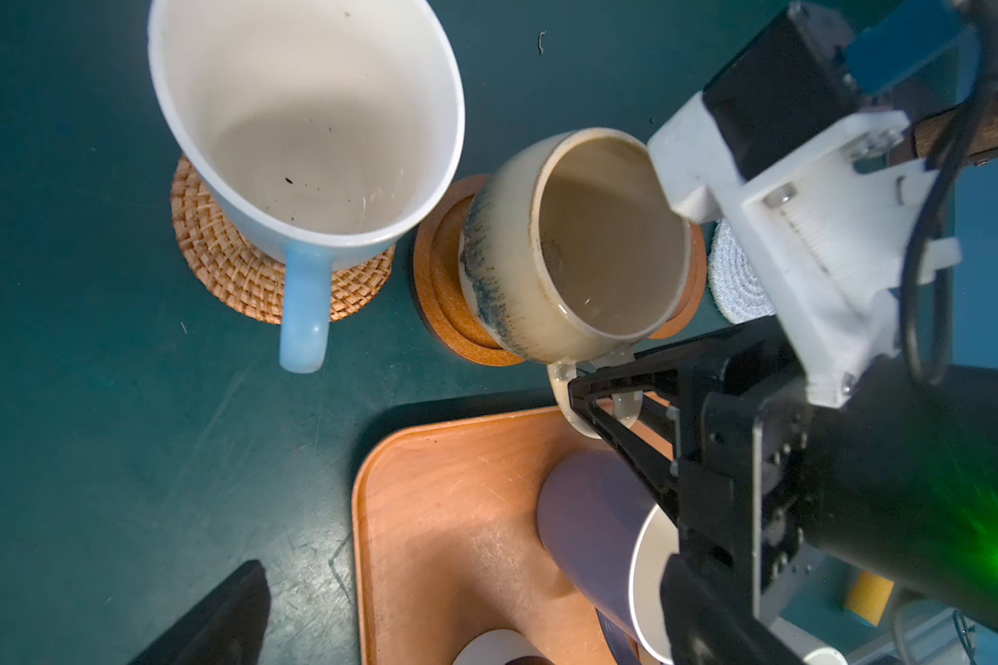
[request] Which of the dark wood coaster at (442, 298) and the woven rattan coaster at (222, 263) sits nearer to my fingertips?
[reply] The dark wood coaster sits closer.
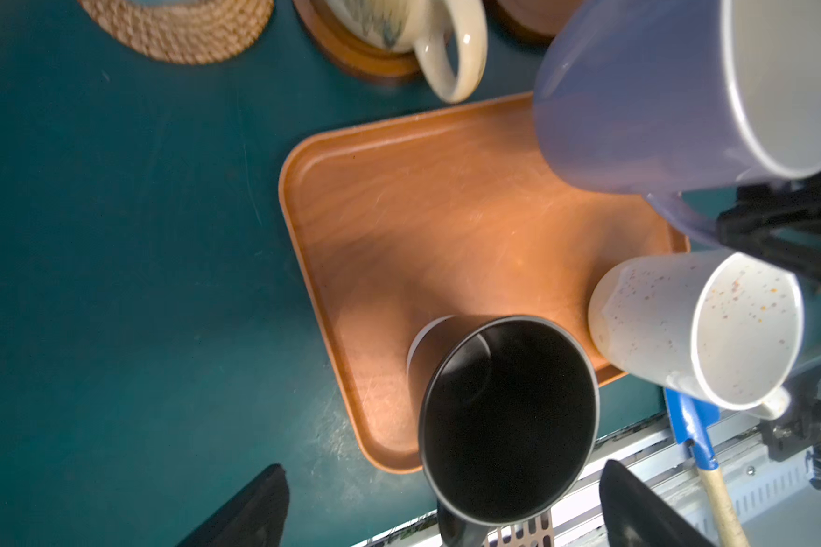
[request] Which of the black cup and the dark wood coaster at (354, 59) sits nearer to my fingertips?
[reply] The black cup sits closer.
